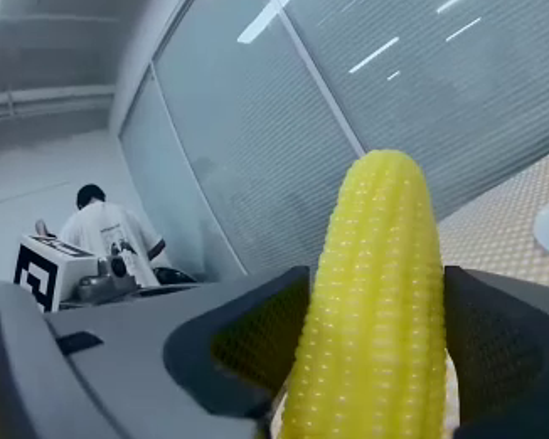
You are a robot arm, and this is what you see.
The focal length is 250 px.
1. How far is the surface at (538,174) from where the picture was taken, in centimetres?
Somewhere near 39.6 centimeters.
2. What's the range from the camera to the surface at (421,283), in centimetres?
About 7.5 centimeters from the camera.
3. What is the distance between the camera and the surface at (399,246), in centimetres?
Close to 7.9 centimeters.
